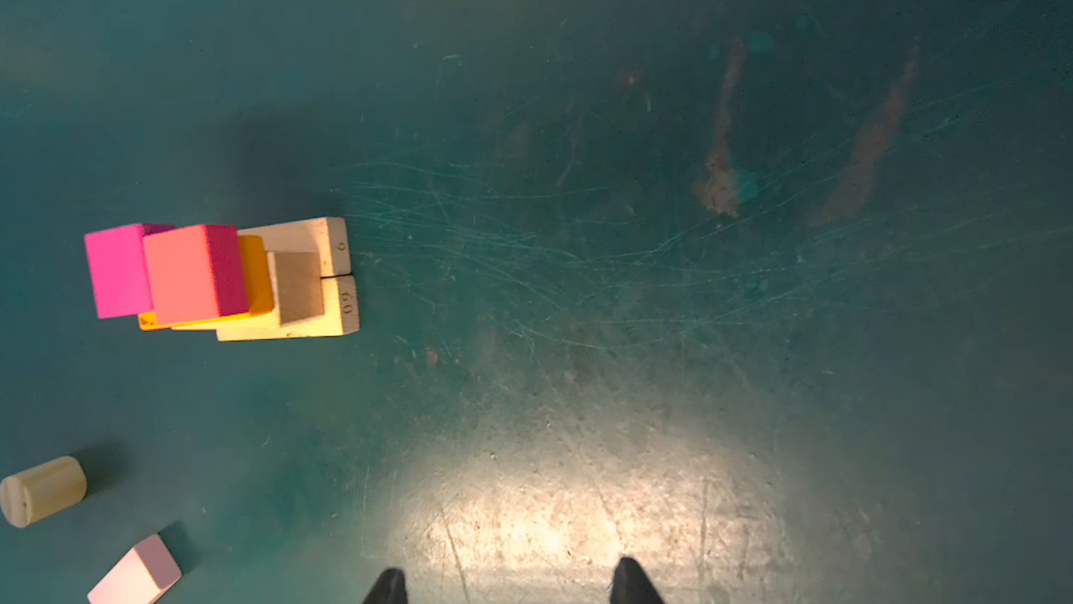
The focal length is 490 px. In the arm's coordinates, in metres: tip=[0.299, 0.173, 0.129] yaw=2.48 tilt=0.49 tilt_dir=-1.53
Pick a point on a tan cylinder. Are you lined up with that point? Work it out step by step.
Tan cylinder: pixel (45, 488)
Where the gripper would land: (584, 414)
Offset right in the image ≈ -0.319 m
Offset up in the image ≈ -0.066 m
Image right, in the arm's axes = (cos(yaw), sin(yaw)) = (cos(2.48), sin(2.48)) = (-0.789, 0.614)
Image up, in the arm's axes = (-sin(yaw), cos(yaw)) = (-0.614, -0.789)
Move = offset right × image right + offset up × image up = -0.319 × (-0.789, 0.614) + (-0.066) × (-0.614, -0.789) = (0.292, -0.144) m
Goal = tip + move = (0.299, 0.173) + (0.292, -0.144) = (0.591, 0.029) m
Distance to move = √(0.292² + (-0.144)²) = 0.326 m
Lined up (within 0.02 m)? 0.326 ≥ 0.02, so no
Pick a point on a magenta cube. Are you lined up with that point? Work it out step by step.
Magenta cube: pixel (113, 247)
Where the gripper would land: (584, 414)
Offset right in the image ≈ -0.161 m
Offset up in the image ≈ 0.065 m
Image right, in the arm's axes = (cos(yaw), sin(yaw)) = (cos(2.48), sin(2.48)) = (-0.789, 0.614)
Image up, in the arm's axes = (-sin(yaw), cos(yaw)) = (-0.614, -0.789)
Move = offset right × image right + offset up × image up = -0.161 × (-0.789, 0.614) + 0.065 × (-0.614, -0.789) = (0.087, -0.150) m
Goal = tip + move = (0.299, 0.173) + (0.087, -0.150) = (0.386, 0.023) m
Distance to move = √(0.087² + (-0.150)²) = 0.173 m
Lined up (within 0.02 m)? 0.173 ≥ 0.02, so no
